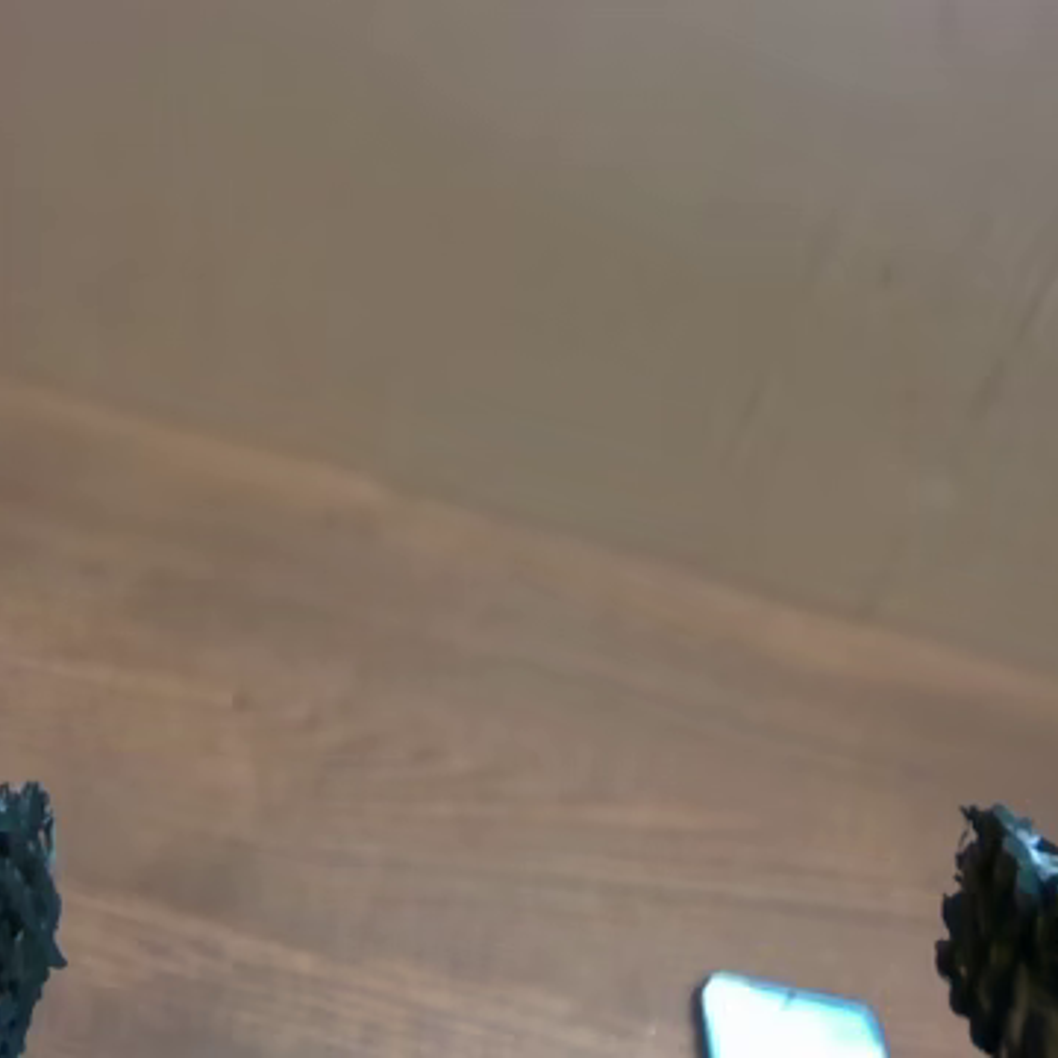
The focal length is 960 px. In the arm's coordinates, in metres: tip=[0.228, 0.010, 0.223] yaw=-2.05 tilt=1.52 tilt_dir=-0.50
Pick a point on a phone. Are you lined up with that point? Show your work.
Phone: pixel (765, 1018)
Where the gripper would land, going straight down: below the picture
Offset right in the picture ≈ 0.175 m
Offset up in the picture ≈ 0.166 m
Picture right, in the arm's axes = (cos(yaw), sin(yaw)) = (cos(-2.05), sin(-2.05)) = (-0.461, -0.887)
Picture up, in the arm's axes = (-sin(yaw), cos(yaw)) = (0.887, -0.461)
Move = offset right × picture right + offset up × picture up = 0.175 × (-0.461, -0.887) + 0.166 × (0.887, -0.461) = (0.067, -0.232) m
Target = tip + move = (0.228, 0.010) + (0.067, -0.232) = (0.295, -0.222) m
Length of the move = √(0.067² + (-0.232)²) = 0.241 m
Lined up (within 0.02 m)? 0.241 ≥ 0.02, so no
